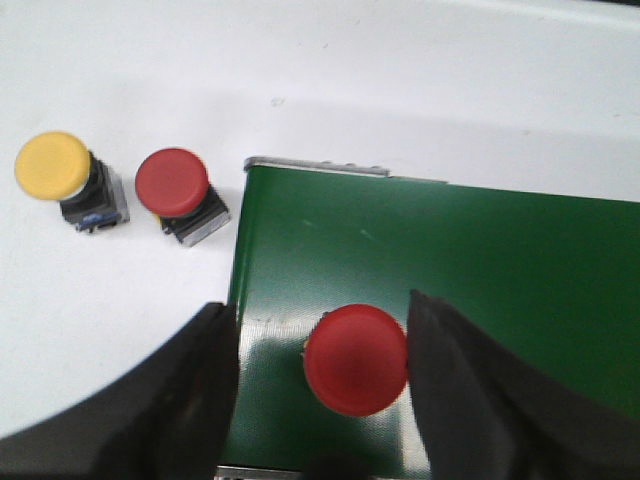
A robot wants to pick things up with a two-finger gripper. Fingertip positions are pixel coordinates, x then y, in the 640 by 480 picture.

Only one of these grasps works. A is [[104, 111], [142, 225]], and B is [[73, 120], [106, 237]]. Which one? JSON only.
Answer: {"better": "B", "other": "slips"}

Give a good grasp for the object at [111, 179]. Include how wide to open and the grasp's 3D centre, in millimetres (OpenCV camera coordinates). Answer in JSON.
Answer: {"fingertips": [[39, 223], [110, 142]], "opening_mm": 61, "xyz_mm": [-143, -22, 289]}

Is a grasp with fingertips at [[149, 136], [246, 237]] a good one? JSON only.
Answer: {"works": true}

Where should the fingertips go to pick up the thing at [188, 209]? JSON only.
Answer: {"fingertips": [[141, 230], [225, 166]]}

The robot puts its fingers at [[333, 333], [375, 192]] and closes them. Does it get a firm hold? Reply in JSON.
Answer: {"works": false, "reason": "finger_hits_object"}

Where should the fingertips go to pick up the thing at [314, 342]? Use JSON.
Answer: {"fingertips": [[319, 433], [370, 279]]}

